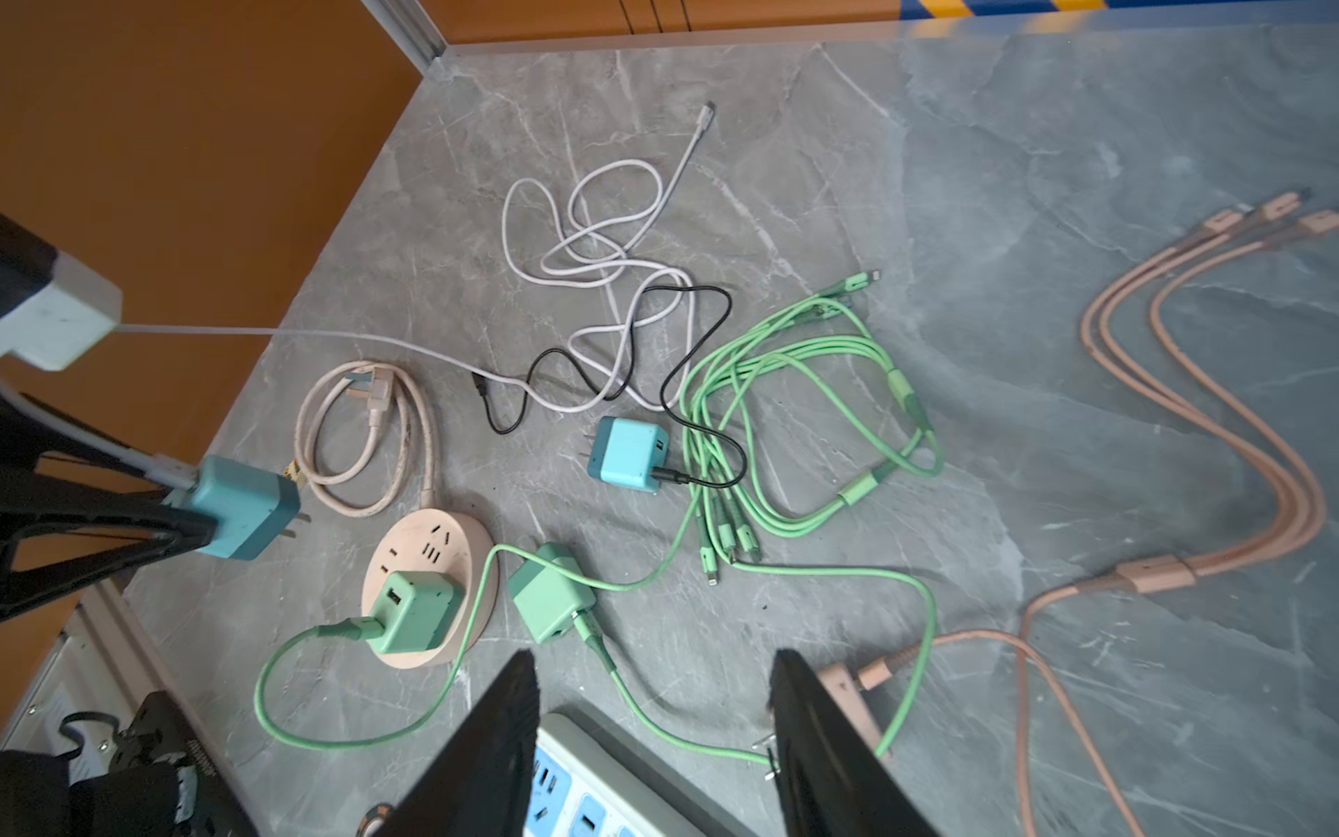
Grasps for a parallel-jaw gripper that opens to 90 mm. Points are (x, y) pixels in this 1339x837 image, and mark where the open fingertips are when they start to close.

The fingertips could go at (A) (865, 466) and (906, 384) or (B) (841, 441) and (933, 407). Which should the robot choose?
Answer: B

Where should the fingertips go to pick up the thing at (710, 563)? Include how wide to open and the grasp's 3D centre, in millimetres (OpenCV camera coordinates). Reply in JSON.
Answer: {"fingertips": [[802, 495], [804, 558]], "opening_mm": 34, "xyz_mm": [88, 68, 277]}

